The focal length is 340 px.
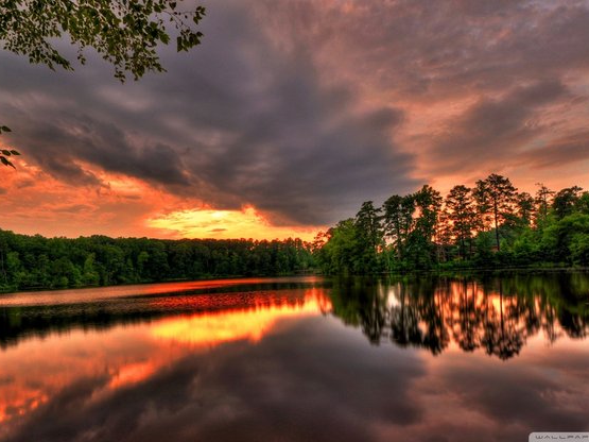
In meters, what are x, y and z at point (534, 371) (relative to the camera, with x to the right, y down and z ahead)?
(6.96, 4.39, 10.08)

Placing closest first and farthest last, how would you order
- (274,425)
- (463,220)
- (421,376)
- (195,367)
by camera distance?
(274,425)
(421,376)
(195,367)
(463,220)

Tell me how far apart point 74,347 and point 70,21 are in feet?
51.2

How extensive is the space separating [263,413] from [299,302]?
2206 cm

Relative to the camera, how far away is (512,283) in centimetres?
3352

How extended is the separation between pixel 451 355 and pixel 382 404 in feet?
16.1

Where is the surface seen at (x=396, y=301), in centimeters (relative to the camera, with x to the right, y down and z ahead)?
(771, 613, 2595)

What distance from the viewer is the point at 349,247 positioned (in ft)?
223

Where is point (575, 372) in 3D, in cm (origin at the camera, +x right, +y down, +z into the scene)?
(797, 431, 989)

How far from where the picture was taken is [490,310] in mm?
19535

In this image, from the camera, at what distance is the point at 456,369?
1056 centimetres

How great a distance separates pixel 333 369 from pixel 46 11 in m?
11.6

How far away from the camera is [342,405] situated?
27.4ft

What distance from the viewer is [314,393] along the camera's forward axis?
9213 mm

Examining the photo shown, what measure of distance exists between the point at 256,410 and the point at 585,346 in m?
11.8

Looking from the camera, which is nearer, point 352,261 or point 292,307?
point 292,307

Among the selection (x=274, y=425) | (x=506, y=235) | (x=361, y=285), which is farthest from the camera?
(x=506, y=235)

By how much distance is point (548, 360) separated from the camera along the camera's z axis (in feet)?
36.0

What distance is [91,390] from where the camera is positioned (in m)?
10.1

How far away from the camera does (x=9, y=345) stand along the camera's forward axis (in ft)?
53.4

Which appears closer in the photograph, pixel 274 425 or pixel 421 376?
pixel 274 425

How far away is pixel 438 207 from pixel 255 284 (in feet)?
126

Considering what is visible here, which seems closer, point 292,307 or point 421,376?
point 421,376
